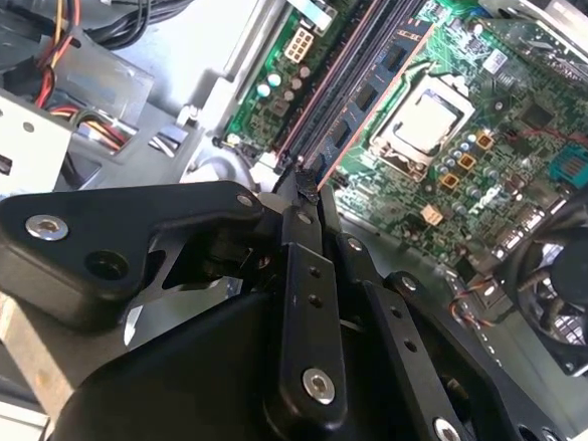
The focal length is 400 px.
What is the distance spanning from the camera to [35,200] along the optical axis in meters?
0.07

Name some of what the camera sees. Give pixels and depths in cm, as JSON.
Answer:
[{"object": "twin stick", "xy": [396, 50], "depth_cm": 15.0}, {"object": "thin reddish-edged strip", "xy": [381, 74], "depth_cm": 15.3}]

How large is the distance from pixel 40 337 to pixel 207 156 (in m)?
0.25

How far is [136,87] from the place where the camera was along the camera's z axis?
0.22 meters

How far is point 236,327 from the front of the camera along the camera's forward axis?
7.6cm

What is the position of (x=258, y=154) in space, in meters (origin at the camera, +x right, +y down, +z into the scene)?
(-0.026, -0.049, 0.291)

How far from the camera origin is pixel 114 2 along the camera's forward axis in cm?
25.1

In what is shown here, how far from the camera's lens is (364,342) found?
8.8 centimetres

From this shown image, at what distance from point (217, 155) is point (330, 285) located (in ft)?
0.76

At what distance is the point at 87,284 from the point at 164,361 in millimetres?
18

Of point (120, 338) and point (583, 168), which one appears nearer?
point (120, 338)

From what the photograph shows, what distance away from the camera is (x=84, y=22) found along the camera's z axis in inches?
10.07

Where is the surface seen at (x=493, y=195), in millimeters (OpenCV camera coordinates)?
(158, -20, 316)

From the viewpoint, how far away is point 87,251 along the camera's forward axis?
2.72 inches

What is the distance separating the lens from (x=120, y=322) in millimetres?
71

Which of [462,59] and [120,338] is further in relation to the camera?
[462,59]

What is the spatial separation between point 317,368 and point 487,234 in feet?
1.02

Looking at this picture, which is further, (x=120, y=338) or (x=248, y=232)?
(x=248, y=232)
